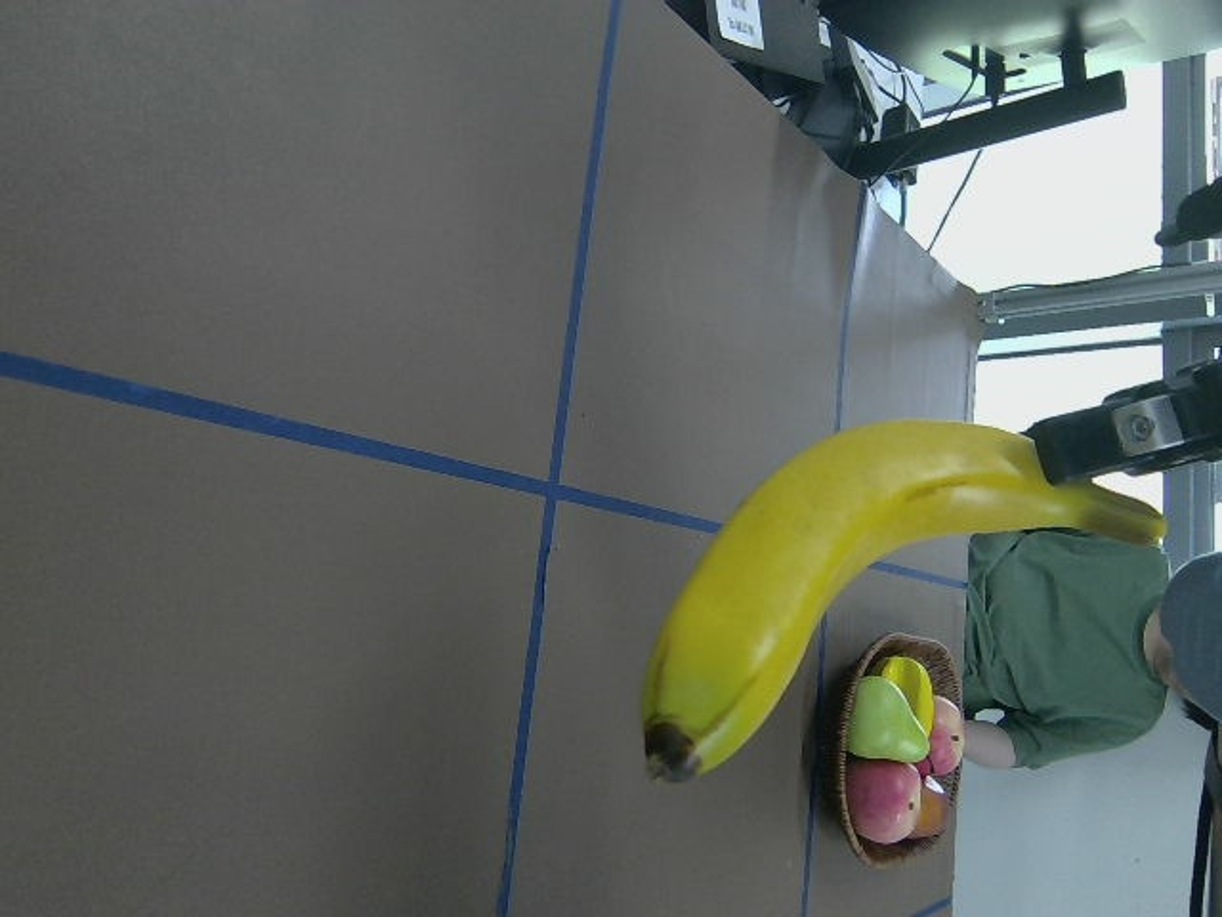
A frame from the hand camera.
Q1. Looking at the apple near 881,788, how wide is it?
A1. 2.7 inches

